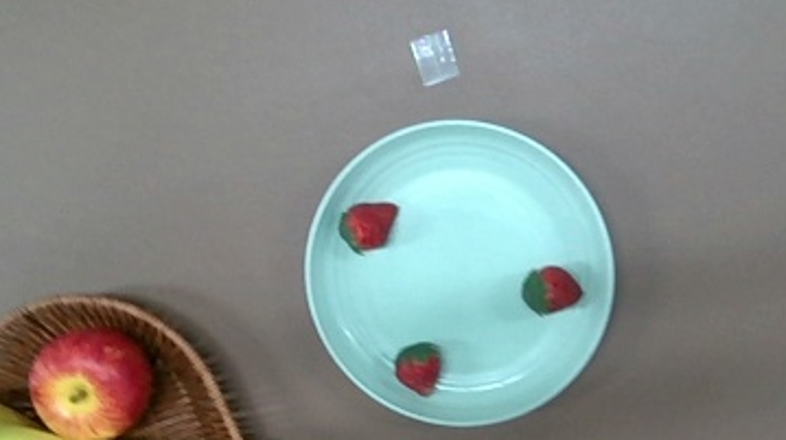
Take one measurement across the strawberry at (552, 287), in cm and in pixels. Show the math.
Actual span ≈ 3.3 cm
Endpoints: (532, 308), (569, 271)
Span in pixels = √((569 - 532)² + (308 - 271)²) = 52 px
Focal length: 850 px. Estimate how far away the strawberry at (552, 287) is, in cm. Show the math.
Distance from the camera = focal length × actual span / span in pixels = 850 × 3.3 / 52 = 53.9 cm
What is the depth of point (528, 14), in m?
0.522
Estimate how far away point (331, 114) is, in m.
0.551
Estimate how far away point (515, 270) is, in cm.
55.3
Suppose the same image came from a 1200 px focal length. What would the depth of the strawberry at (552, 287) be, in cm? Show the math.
Distance from the camera = focal length × actual span / span in pixels = 1200 × 3.3 / 52 = 76.2 cm
